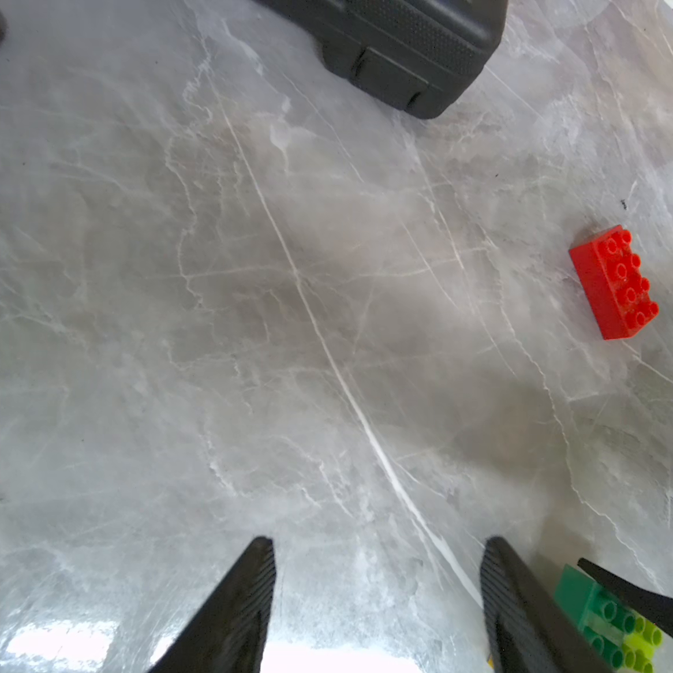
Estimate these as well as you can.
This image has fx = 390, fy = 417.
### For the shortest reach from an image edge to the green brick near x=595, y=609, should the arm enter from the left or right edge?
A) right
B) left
A) right

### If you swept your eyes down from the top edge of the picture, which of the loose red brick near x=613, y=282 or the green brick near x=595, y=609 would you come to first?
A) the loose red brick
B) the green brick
A) the loose red brick

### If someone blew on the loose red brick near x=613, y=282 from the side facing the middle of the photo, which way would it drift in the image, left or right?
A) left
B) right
B) right

